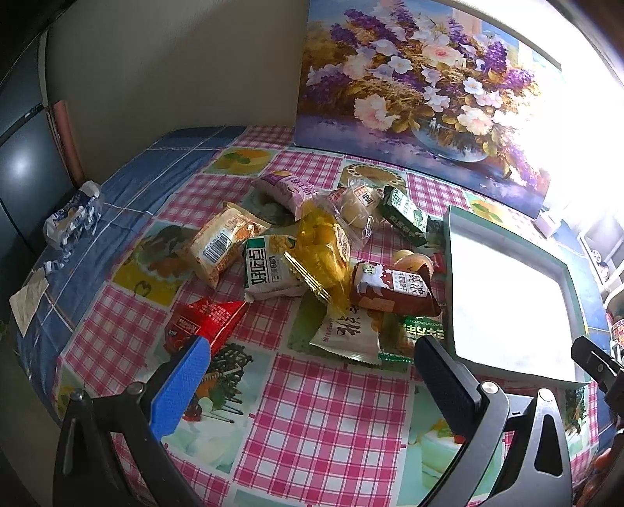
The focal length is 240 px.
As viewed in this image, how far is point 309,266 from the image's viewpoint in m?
0.202

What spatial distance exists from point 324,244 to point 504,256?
30.2cm

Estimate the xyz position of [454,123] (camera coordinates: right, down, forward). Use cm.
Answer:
(27.4, -27.7, 33.5)

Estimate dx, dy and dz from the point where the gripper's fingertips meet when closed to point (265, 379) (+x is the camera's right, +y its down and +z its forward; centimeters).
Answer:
(-3.9, 6.0, 5.6)

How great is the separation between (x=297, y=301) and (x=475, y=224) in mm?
291

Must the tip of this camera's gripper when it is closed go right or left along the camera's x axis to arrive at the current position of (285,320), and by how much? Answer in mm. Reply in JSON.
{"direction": "left", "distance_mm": 24}

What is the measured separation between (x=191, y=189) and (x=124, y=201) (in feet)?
0.510

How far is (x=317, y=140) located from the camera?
1.426 feet

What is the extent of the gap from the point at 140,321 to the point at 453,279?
1.110 ft

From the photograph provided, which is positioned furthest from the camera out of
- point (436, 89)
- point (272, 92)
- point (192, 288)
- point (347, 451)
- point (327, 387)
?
point (272, 92)

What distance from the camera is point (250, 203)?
0.328 metres

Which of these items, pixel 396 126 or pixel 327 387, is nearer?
pixel 327 387

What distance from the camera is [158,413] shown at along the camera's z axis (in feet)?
0.173

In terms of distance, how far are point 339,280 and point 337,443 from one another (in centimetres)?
13.9

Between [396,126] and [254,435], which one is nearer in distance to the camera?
[254,435]

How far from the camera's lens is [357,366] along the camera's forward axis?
19.7 centimetres

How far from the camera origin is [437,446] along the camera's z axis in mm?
144

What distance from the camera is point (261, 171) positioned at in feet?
1.255

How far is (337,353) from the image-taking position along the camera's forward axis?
0.189 metres

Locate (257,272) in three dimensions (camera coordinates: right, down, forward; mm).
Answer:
(-51, 4, 223)

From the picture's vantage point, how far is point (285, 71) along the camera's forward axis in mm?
423

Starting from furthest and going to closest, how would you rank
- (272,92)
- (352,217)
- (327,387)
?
1. (272,92)
2. (352,217)
3. (327,387)

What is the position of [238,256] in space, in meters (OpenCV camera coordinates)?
(-0.083, -0.013, 0.268)

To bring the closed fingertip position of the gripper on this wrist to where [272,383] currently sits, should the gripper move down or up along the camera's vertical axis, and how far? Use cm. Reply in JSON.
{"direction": "down", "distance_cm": 6.3}

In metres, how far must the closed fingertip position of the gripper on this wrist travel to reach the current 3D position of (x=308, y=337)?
0.087

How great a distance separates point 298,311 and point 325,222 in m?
0.089
